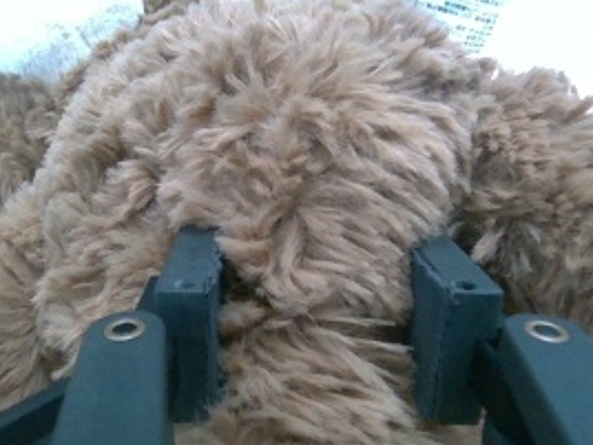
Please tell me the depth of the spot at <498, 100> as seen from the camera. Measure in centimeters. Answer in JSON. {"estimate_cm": 12}
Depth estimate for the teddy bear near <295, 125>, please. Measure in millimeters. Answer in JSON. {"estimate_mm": 94}
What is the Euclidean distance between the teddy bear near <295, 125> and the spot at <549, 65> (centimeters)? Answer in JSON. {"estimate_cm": 28}
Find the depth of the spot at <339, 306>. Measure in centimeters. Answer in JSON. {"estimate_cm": 9}
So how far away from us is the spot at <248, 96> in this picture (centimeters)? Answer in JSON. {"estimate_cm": 10}
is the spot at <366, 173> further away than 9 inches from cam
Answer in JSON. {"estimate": false}
